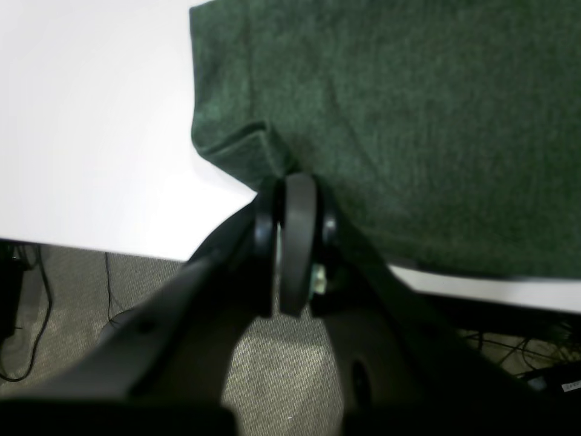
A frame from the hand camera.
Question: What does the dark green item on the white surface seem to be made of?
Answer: Cloth

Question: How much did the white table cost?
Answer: The photo can't show what the table cost.

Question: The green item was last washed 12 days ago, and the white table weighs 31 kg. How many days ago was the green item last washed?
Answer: It was last washed 12 days ago.

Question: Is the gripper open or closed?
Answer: Closed

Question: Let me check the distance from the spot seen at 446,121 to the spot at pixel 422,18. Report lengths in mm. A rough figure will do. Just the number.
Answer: 42

